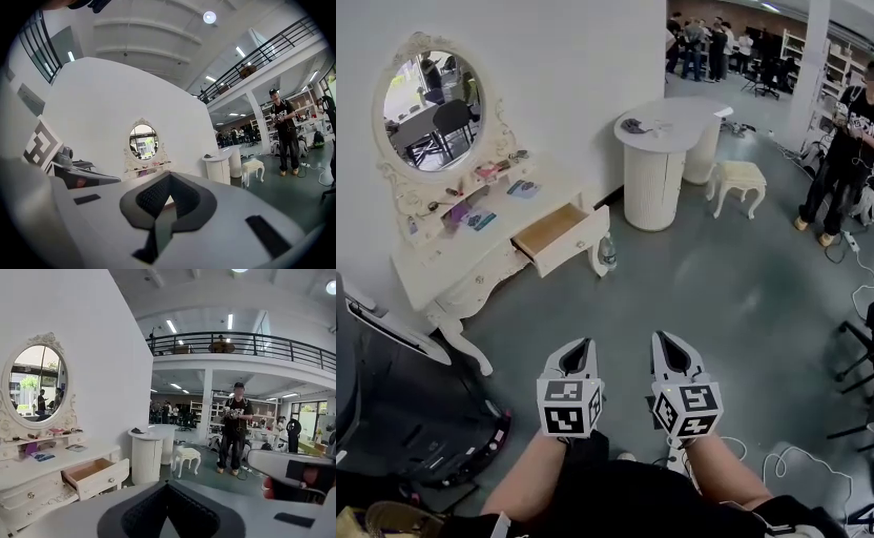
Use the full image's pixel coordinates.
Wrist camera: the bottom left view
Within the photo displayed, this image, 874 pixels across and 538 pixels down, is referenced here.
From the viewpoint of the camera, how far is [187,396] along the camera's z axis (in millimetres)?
5987

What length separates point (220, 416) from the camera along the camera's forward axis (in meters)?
3.450

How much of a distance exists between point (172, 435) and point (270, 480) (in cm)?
202.4

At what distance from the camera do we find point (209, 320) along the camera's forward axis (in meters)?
4.643

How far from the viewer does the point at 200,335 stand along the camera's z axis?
13.062ft

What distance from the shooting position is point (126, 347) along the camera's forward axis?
1535 millimetres

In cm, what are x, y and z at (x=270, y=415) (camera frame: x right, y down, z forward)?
(294.4, 24.9, 291.1)

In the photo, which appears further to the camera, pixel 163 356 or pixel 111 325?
pixel 163 356

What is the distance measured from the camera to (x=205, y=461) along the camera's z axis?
2.366 metres

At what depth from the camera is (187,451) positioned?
71.44 inches

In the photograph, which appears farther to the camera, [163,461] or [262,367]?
[262,367]

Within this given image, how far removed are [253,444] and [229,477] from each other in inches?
64.40

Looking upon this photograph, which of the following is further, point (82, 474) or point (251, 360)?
point (251, 360)

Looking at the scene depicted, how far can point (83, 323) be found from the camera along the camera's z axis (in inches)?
35.32

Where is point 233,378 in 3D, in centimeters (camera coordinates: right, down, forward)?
(231.5, -94.2, 409.5)

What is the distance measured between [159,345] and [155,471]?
14.488 ft

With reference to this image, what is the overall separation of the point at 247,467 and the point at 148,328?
6.409m
